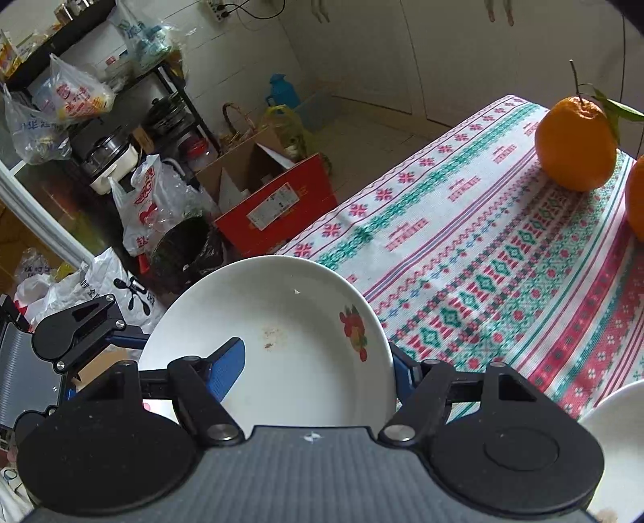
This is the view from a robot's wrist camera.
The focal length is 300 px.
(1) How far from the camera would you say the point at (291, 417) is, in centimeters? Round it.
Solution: The point at (291, 417) lies at roughly 14 centimeters from the camera.
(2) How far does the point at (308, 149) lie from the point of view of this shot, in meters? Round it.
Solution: The point at (308, 149) lies at roughly 1.09 meters from the camera.
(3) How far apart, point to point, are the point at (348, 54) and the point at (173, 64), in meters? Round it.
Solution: Taking depth into account, the point at (348, 54) and the point at (173, 64) are 0.76 meters apart.
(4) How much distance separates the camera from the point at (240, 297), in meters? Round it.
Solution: The estimated depth of the point at (240, 297) from the camera is 0.18 meters.
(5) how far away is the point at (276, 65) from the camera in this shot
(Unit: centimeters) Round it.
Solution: The camera is separated from the point at (276, 65) by 135 centimeters.
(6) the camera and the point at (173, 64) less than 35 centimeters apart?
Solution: no
